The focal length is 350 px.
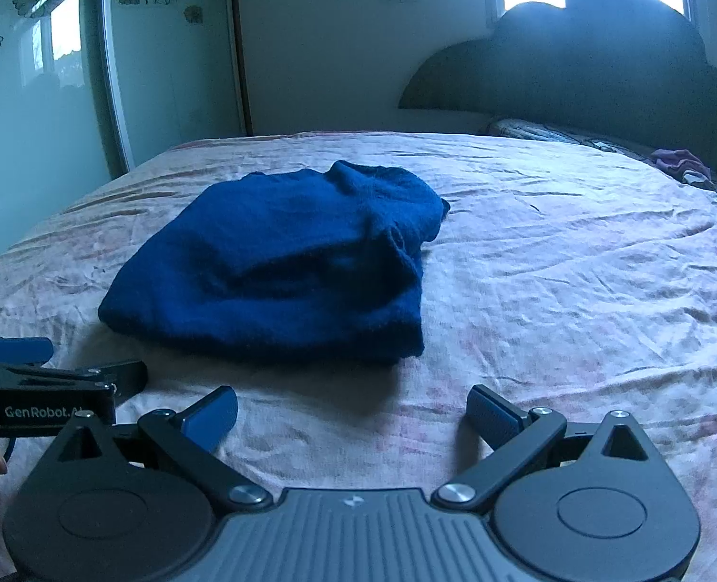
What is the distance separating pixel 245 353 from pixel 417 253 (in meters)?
0.111

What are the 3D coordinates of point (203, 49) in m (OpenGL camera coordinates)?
(-0.628, 0.999, -1.103)

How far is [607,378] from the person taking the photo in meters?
0.144

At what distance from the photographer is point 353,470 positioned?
0.124 m

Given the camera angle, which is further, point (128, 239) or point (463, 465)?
point (128, 239)

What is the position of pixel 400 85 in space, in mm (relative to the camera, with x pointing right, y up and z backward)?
(178, 877, -1317)

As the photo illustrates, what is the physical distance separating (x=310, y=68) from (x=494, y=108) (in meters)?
0.815

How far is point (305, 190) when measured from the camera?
290 mm

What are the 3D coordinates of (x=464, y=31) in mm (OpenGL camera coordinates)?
(435, 1074, -1122)

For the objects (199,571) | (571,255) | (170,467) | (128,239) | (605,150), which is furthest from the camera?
(605,150)

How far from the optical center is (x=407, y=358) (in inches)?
6.80

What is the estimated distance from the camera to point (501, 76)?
3.848 ft

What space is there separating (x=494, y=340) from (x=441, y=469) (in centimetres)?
8.1

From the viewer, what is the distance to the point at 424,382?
160 mm

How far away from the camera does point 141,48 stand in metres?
0.798

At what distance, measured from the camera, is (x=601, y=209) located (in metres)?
0.330

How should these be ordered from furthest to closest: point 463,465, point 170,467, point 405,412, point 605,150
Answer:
1. point 605,150
2. point 405,412
3. point 463,465
4. point 170,467

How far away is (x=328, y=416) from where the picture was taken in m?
0.146

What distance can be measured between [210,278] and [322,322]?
3.37 inches

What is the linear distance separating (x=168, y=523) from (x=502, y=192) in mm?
406

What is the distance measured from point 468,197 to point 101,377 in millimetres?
354

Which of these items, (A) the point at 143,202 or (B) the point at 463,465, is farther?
(A) the point at 143,202

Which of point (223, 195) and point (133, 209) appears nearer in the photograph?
point (223, 195)
